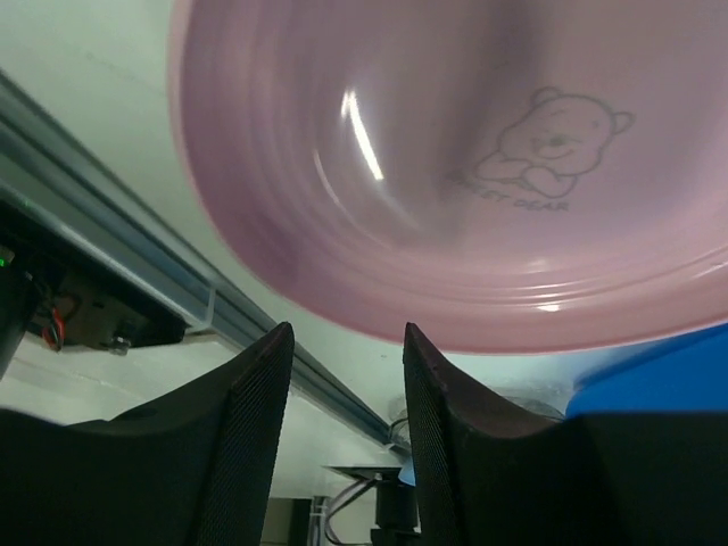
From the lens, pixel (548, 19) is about 9.8cm away.
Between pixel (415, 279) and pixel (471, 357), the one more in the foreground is pixel (415, 279).
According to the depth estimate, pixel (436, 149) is 13.4cm from the camera.
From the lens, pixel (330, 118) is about 12.6cm away.
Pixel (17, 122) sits 13.8cm from the camera.
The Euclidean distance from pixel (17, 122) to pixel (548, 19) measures 15.4cm.
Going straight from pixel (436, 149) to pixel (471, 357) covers 17.2cm.
